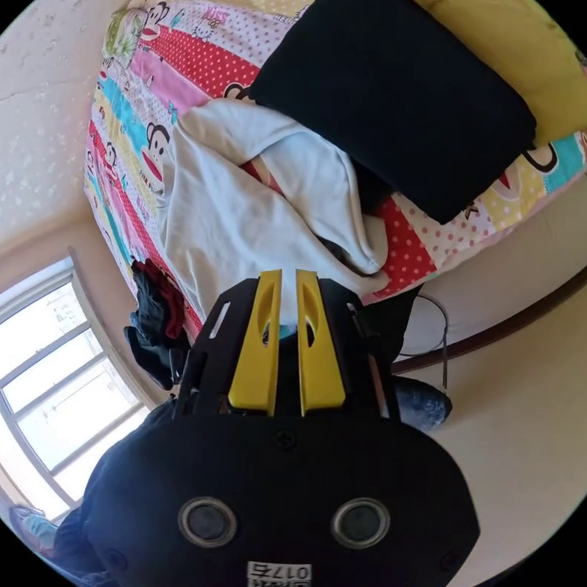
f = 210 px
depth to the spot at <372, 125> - 0.154 m.
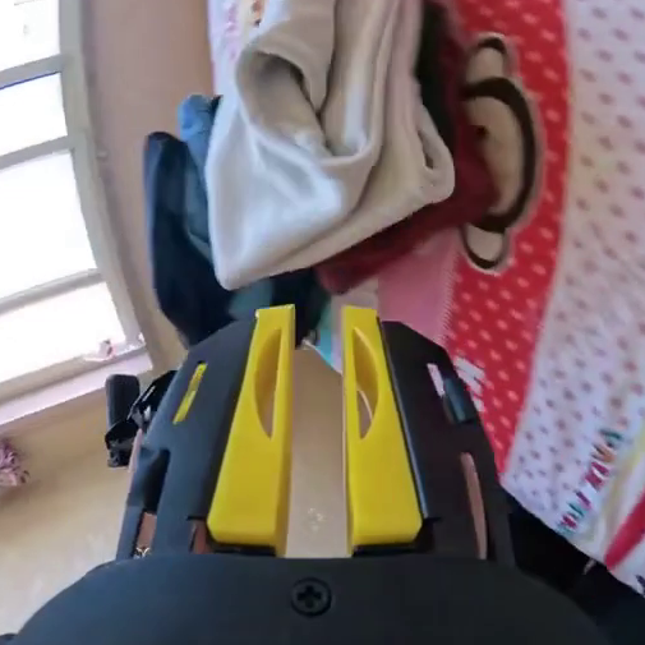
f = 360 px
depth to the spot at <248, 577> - 0.046 m.
